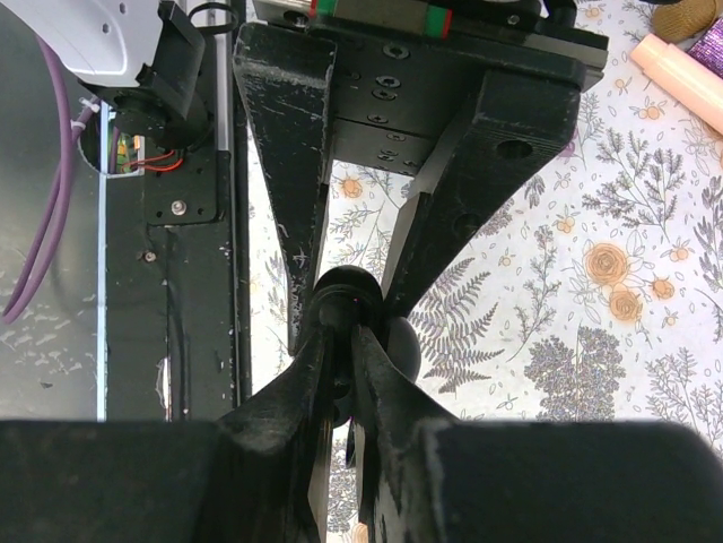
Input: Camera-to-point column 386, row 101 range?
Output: 5.2 inches
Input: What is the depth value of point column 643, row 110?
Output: 18.9 inches
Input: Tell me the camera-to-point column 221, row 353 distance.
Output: 17.8 inches
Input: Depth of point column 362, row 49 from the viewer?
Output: 4.2 inches
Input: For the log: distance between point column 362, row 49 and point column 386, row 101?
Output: 1.0 inches
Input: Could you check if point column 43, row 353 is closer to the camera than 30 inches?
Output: Yes
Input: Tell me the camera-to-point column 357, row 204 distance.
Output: 18.5 inches
